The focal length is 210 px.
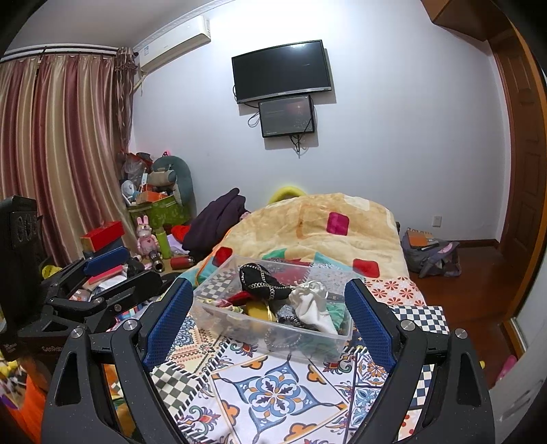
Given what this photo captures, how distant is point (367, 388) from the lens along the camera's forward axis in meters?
0.204

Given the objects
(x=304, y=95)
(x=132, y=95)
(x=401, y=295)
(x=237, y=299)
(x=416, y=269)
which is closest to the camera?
(x=237, y=299)

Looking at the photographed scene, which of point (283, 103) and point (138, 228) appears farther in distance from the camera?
point (283, 103)

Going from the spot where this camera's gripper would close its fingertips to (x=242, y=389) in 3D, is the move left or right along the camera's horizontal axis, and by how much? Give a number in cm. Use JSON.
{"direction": "left", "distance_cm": 3.5}

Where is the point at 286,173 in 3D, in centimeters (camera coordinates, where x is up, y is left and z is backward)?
(42.0, -14.9, -163.8)

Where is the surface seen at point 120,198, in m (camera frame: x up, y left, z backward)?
(0.267, 1.393, -1.648)

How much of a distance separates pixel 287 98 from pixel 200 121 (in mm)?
817

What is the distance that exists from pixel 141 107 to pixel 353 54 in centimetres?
214.2

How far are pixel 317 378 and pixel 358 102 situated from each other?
1627mm

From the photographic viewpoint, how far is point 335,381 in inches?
9.02

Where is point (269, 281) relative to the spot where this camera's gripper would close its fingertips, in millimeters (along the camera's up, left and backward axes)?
(-62, -3, -239)

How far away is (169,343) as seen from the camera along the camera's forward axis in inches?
2.98

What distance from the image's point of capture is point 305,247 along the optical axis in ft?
2.218

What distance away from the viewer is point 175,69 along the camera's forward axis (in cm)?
151.0

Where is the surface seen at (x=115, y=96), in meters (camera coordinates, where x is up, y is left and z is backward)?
(1.360, 1.591, -1.450)

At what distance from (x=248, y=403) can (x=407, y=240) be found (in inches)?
59.82

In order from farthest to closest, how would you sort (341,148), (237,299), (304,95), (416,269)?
(341,148) → (304,95) → (416,269) → (237,299)

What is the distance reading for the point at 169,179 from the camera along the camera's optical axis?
173.6cm

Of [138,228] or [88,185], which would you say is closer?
[138,228]

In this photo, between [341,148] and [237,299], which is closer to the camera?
[237,299]

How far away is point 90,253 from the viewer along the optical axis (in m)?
0.912

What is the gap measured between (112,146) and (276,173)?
1710mm

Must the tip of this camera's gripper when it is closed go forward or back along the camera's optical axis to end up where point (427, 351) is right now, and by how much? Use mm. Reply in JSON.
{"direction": "back", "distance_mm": 80}

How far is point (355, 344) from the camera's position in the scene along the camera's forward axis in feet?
0.936

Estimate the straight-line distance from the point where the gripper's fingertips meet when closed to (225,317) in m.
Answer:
0.205

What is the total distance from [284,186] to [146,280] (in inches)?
63.70

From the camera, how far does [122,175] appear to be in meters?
1.810
